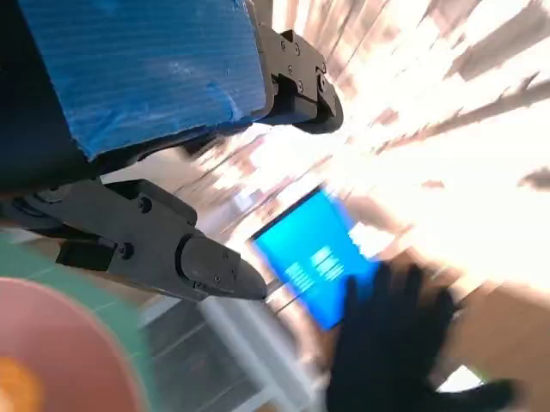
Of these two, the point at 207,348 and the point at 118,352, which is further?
the point at 207,348

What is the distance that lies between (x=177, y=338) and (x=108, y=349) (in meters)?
0.961

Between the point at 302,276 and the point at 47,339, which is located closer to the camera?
the point at 47,339

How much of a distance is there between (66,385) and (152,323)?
3.149ft

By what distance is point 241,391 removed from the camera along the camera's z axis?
3.940ft

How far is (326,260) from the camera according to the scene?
44.77 inches

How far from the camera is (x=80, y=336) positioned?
301 mm

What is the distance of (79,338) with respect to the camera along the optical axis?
0.301m

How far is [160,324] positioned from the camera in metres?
1.187

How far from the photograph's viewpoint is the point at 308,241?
113.7 cm

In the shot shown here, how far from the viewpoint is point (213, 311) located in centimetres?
115.5

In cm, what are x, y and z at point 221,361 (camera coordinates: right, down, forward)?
(-18.8, 55.0, 119.9)

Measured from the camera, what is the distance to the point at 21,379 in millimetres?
270

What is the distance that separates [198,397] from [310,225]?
742 millimetres

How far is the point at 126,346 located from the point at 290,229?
2.317ft

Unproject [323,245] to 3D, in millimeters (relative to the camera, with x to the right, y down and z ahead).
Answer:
(167, 124, 1138)

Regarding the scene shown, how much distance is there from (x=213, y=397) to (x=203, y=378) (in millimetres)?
78

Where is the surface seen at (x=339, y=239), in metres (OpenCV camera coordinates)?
(0.223, 0.107, 1.142)

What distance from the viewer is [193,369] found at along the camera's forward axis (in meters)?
1.198

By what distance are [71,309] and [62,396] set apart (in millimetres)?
73
